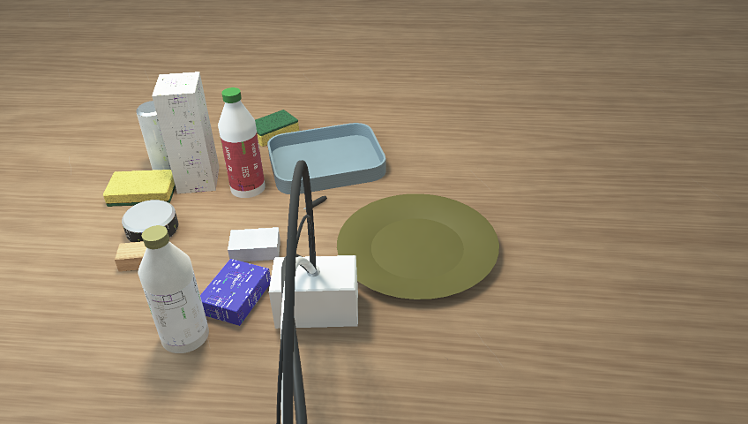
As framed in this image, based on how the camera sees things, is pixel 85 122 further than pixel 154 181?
Yes

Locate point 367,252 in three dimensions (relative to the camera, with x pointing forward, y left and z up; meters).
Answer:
(1.015, 0.010, -0.063)

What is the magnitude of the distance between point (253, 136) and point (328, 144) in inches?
8.54

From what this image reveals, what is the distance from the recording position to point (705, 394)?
2.620 feet

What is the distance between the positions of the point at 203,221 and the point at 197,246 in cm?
6.6

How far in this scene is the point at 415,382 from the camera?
824 mm

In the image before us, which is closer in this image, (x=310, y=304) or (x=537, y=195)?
(x=310, y=304)

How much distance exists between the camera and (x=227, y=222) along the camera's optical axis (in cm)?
109.5

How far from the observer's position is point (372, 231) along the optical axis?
105.4cm

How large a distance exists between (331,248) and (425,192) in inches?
8.54

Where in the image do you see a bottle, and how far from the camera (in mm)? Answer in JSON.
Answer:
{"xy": [240, 147], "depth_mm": 1084}

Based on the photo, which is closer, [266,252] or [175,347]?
[175,347]

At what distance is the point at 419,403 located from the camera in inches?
31.47

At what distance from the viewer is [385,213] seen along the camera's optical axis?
1085mm

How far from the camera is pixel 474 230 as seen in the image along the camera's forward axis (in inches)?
41.00

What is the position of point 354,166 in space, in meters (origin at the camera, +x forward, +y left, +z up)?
(1.213, 0.037, 0.085)

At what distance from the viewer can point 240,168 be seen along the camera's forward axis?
43.66 inches

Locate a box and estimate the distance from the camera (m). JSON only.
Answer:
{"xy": [186, 132], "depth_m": 1.089}

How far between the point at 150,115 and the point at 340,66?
1.847 ft
